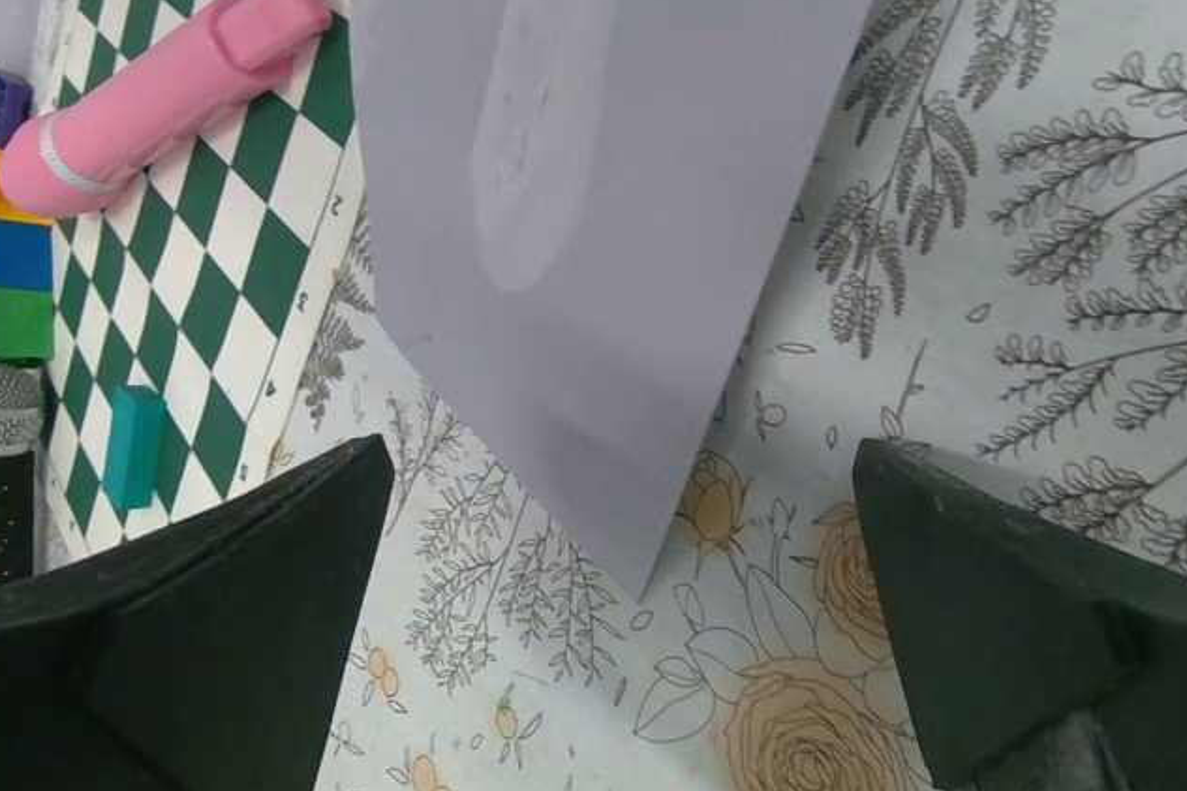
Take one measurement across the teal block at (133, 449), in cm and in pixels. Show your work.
Physical size: about 5.6 cm
Edges: (125, 512), (142, 388)
Apparent size = sqrt((142 - 125)^2 + (512 - 388)^2) = 125 px
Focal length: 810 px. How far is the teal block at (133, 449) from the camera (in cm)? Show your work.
Depth = focal length * physical size / apparent size = 810 * 5.6 / 125 = 36.3 cm
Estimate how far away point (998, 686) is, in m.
0.092
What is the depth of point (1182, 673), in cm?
6.1
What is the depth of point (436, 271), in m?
0.225
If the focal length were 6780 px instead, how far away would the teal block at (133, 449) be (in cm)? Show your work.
Depth = focal length * physical size / apparent size = 6780 * 5.6 / 125 = 303.7 cm
